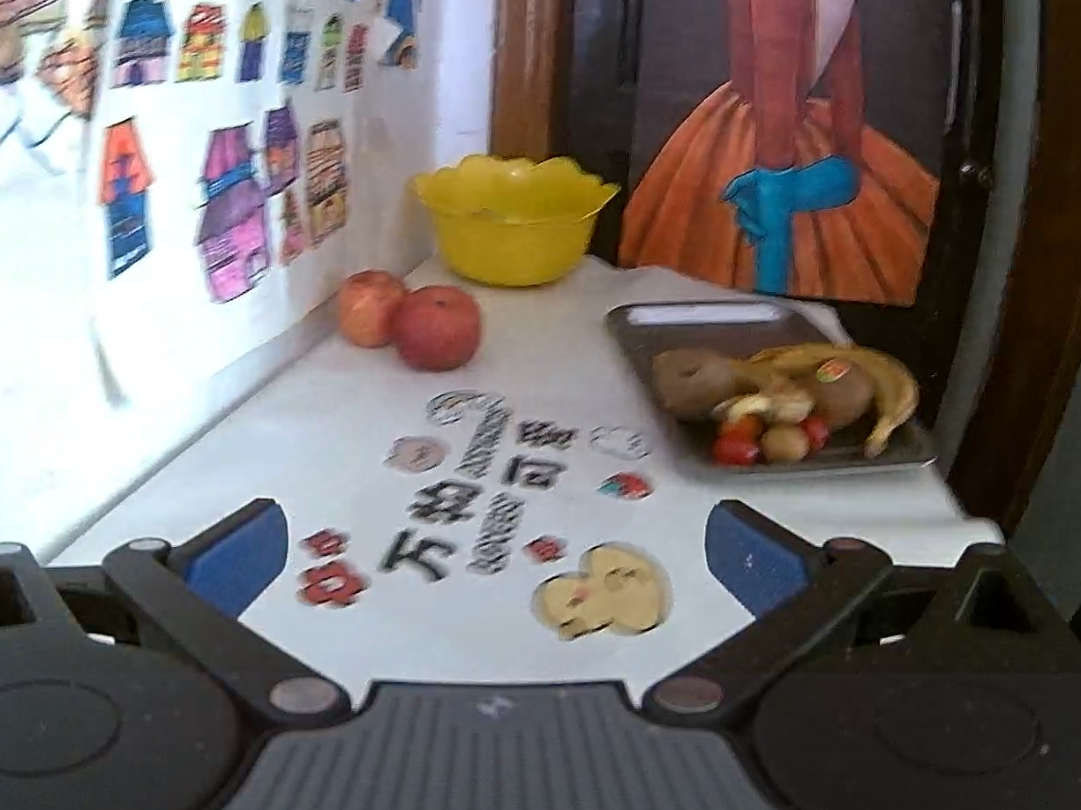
How wide is the blotchy orange-red apple at column 436, row 321 from the gripper's point of view? No need to be exact.
67 millimetres
Kindly provide the distance between the blotchy orange-red apple at column 436, row 321 and the metal tray at column 735, row 329. No need to be exact.
303 millimetres
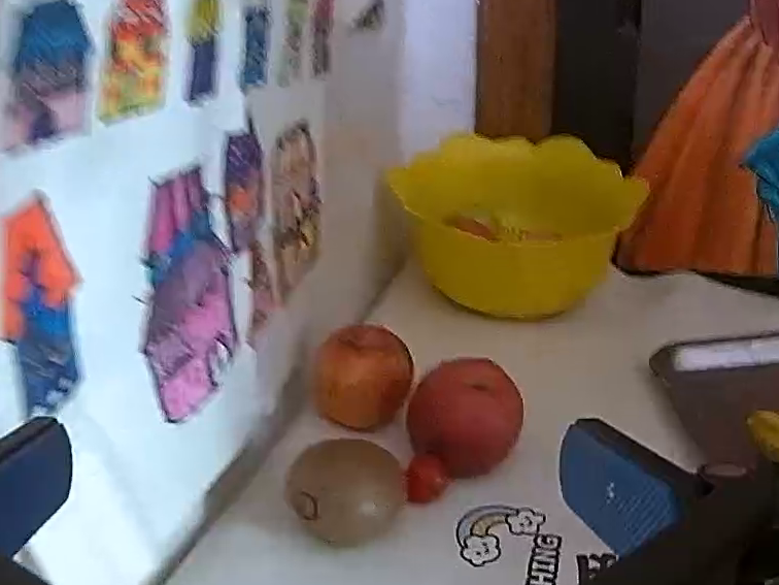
How wide is the kiwi at column 342, row 485 from the gripper's point of view? No need to be exact.
56 millimetres
Kindly provide the distance between the apple at column 468, row 405 and the yellow bowl at column 554, row 205. No need to be exact.
347 millimetres
